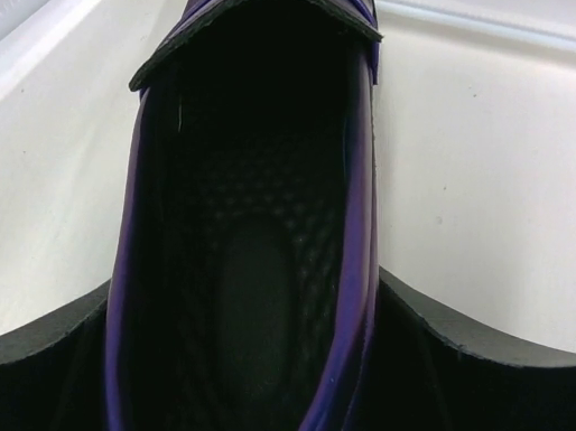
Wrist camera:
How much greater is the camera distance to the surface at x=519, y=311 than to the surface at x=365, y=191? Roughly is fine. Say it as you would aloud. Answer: three inches
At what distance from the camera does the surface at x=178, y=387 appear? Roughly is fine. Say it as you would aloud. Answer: four inches
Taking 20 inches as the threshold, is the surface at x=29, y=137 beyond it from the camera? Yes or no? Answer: no
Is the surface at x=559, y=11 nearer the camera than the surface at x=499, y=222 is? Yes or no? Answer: no
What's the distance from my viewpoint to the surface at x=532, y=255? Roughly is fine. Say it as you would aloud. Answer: eight inches
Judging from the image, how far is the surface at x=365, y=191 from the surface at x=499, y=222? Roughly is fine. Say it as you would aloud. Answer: five inches
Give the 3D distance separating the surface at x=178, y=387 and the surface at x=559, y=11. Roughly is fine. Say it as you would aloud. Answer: eleven inches
